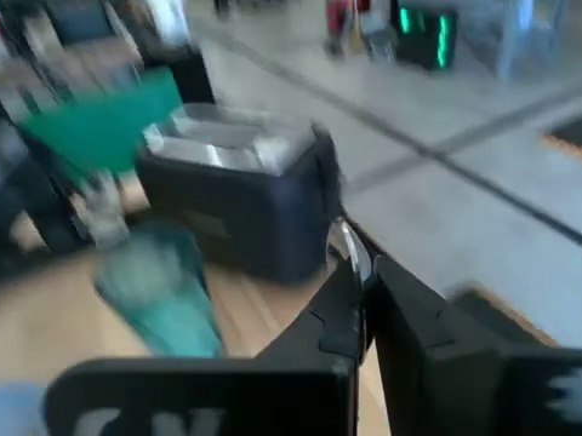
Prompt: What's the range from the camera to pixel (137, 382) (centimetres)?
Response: 3 cm or so.

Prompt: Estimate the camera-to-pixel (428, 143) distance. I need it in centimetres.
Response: Approximately 232 cm.

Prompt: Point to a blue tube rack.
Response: I don't see any blue tube rack in this image.

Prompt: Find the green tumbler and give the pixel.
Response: (161, 302)

